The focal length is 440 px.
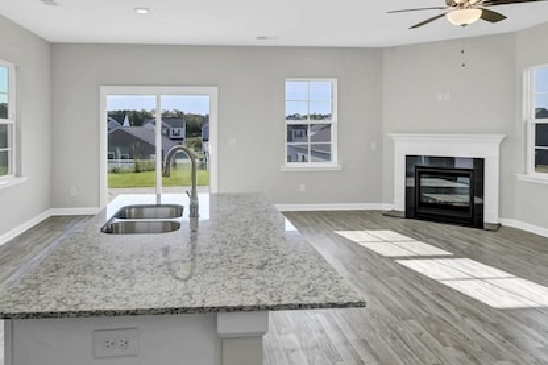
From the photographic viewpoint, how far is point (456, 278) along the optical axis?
4172 mm

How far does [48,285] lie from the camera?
129cm

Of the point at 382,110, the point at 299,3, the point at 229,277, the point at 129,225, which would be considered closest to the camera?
the point at 229,277

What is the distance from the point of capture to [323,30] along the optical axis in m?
5.82

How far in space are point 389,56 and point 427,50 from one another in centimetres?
60

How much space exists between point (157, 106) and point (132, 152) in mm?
830

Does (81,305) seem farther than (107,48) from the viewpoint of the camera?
No

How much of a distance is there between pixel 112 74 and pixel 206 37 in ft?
5.30

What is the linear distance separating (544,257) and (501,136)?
193 cm

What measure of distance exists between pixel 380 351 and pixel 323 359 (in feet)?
1.23

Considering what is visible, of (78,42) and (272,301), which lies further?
(78,42)

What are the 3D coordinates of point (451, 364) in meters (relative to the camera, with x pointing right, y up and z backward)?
(1.01, -1.04, -2.69)

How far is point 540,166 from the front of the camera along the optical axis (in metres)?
5.99

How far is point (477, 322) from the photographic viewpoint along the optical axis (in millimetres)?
3270

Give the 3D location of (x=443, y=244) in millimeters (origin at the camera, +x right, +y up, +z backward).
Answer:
(1963, -709, -5363)

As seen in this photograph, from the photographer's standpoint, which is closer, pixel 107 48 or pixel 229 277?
pixel 229 277

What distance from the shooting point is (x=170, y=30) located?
5.58m

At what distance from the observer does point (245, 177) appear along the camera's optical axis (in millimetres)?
6974

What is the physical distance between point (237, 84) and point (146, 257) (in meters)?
5.52

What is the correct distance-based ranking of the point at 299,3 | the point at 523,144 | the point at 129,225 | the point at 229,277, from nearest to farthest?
the point at 229,277 → the point at 129,225 → the point at 299,3 → the point at 523,144

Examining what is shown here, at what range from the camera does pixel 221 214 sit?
2354 mm

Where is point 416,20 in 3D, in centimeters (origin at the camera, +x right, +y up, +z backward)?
(172, 197, -533)

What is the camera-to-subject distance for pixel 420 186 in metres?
6.81
